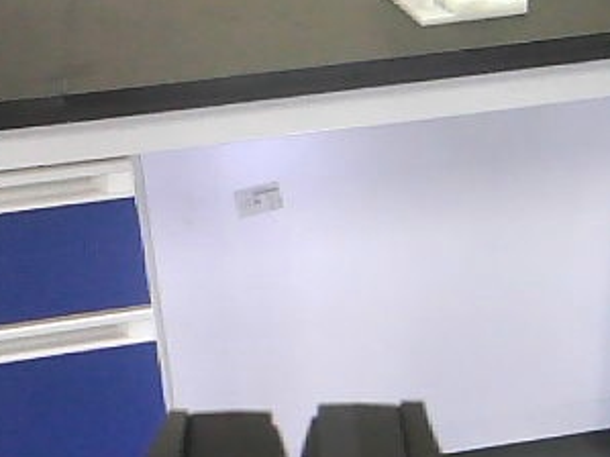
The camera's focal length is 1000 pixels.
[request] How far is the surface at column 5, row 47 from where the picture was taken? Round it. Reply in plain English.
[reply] Approximately 0.9 meters.
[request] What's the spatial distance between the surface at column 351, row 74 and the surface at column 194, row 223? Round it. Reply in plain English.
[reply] I'd say 0.5 meters.
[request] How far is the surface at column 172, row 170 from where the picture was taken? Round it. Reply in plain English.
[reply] Estimated at 1.2 meters.
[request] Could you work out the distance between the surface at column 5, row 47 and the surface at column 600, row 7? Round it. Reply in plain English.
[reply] I'd say 0.5 meters.
